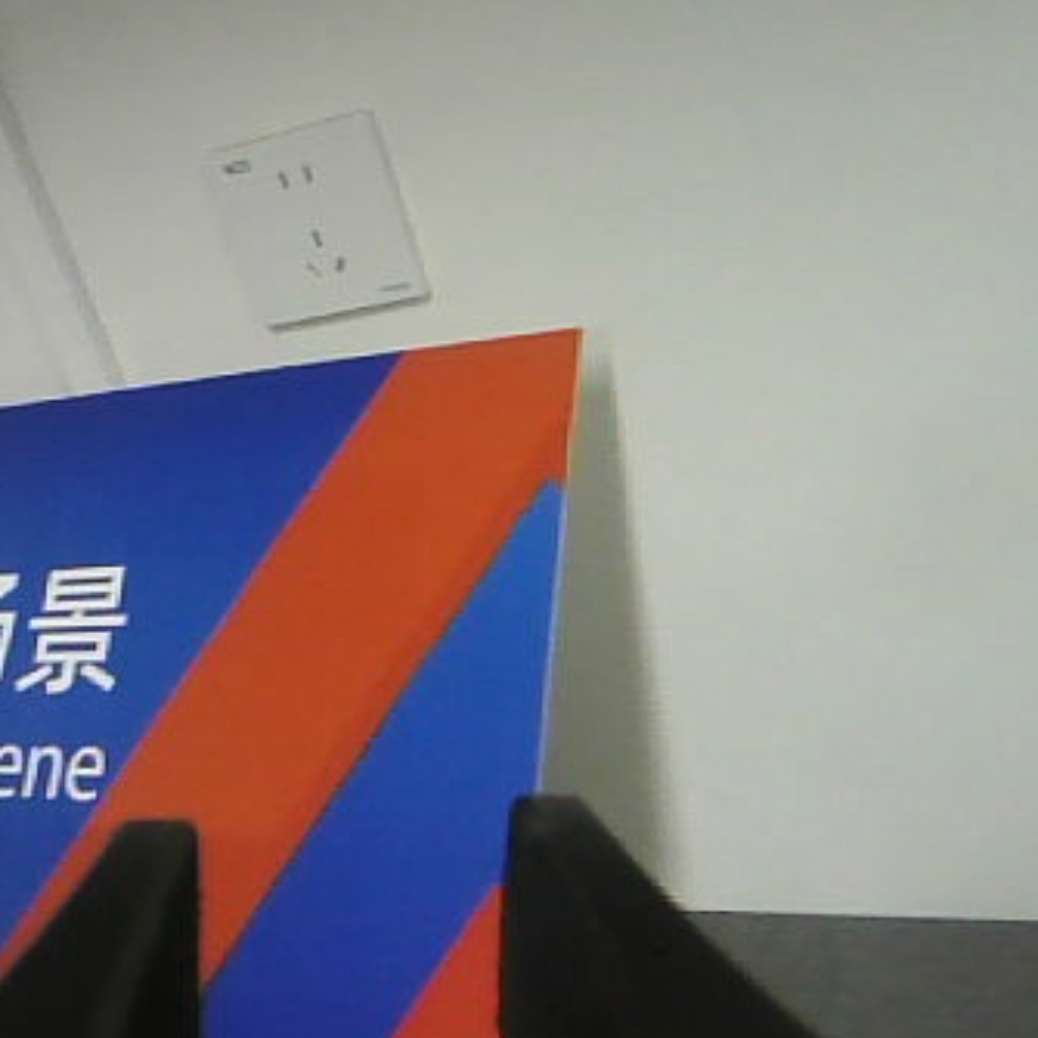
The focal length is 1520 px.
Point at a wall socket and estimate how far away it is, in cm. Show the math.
Pixel: (317, 218)
Endpoints: (285, 131), (346, 320)
Apparent size = sqrt((346 - 285)^2 + (320 - 131)^2) = 199 px
Actual size: about 9.3 cm
Distance = focal length * actual size / apparent size = 1520 * 9.3 / 199 = 71.0 cm
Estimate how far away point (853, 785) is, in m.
0.709
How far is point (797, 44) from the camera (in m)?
0.588
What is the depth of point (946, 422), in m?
0.613
